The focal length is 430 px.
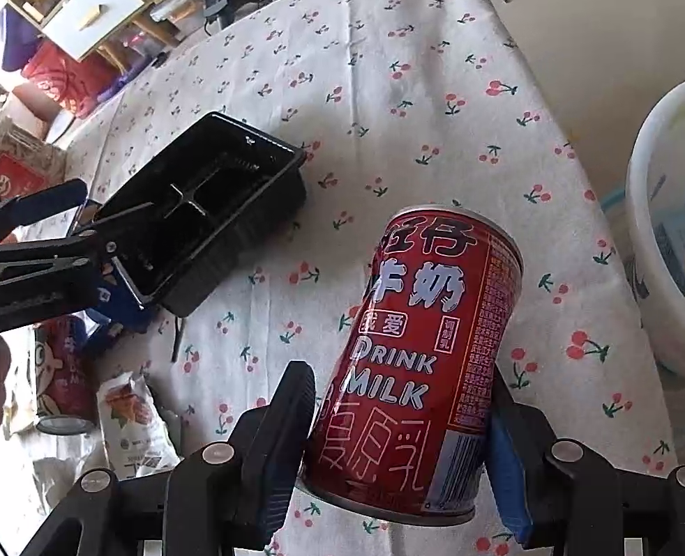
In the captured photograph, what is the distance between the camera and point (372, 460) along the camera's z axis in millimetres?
82

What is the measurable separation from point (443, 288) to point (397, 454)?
0.124ft

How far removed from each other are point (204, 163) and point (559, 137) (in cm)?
22.3

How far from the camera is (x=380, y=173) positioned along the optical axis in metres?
0.227

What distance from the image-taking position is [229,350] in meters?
0.237

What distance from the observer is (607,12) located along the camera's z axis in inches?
21.17

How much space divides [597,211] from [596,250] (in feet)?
0.067

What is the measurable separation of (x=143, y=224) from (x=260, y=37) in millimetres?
237

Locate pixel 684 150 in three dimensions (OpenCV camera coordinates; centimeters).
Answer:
(22.1, -8.3, 20.5)

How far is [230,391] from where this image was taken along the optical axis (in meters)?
0.228

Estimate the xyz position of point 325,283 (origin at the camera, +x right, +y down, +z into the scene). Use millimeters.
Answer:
(-9, 3, 221)

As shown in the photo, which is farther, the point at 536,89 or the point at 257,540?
the point at 536,89

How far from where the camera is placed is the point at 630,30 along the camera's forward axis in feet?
1.668

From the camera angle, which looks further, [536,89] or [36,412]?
[36,412]

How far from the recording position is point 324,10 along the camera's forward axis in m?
0.310

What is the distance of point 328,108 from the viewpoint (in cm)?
26.4

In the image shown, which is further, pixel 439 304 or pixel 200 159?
pixel 200 159
